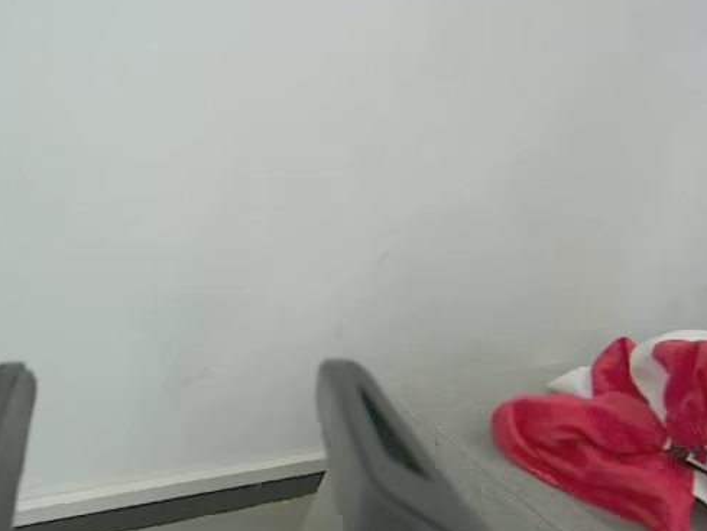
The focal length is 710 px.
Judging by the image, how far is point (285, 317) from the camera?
79.7 cm

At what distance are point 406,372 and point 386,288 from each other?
0.15 meters

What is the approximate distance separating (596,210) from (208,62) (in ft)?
2.10

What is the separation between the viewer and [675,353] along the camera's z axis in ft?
1.70

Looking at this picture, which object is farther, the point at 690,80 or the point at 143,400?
the point at 690,80

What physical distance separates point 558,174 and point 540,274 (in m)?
0.15

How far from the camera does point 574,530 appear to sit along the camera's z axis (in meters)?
0.52

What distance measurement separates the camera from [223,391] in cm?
78.7

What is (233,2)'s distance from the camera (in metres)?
0.60

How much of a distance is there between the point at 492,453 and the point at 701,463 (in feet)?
0.43

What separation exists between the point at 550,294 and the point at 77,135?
749 mm

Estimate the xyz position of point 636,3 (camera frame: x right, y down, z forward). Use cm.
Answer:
(30.8, -29.2, 91.8)

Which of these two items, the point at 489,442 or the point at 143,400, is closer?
the point at 489,442

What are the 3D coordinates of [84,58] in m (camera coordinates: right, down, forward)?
(-0.208, -0.166, 0.537)

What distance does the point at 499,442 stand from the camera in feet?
1.86

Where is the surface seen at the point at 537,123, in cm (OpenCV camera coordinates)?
(20.3, -16.1, 91.1)

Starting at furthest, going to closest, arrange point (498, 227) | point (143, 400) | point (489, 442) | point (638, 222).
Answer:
1. point (638, 222)
2. point (498, 227)
3. point (143, 400)
4. point (489, 442)

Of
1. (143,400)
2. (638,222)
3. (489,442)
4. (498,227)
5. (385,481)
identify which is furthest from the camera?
(638,222)

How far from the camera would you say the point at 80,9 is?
0.52 m

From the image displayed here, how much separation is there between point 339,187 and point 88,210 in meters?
0.28

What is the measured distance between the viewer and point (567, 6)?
85.3cm

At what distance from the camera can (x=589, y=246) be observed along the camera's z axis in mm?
1098

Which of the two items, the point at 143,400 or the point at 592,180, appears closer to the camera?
the point at 143,400
